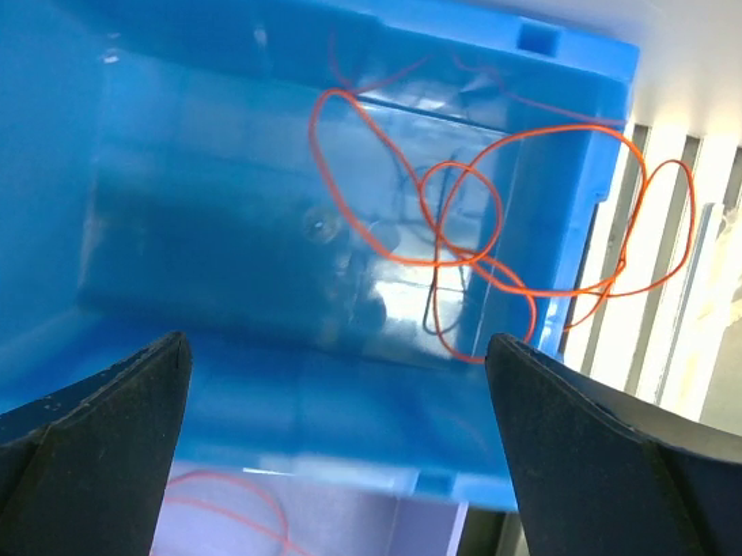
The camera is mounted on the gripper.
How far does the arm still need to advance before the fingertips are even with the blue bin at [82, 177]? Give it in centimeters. 10.9 cm
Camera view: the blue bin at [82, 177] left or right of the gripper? left
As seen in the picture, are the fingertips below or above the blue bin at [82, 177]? below
